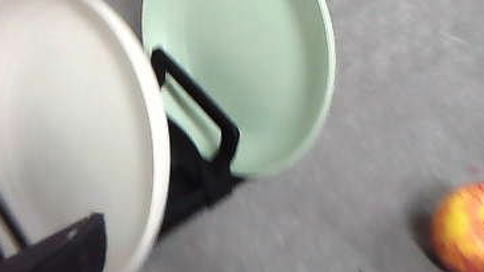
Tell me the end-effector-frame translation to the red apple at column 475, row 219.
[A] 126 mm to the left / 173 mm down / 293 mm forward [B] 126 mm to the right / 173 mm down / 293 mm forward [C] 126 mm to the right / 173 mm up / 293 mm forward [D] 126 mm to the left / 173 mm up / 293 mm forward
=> B
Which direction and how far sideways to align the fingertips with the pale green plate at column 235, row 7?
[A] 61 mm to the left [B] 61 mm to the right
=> A
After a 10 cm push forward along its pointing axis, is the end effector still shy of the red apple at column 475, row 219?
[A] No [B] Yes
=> B
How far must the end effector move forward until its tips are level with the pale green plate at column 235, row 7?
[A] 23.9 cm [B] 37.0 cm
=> B
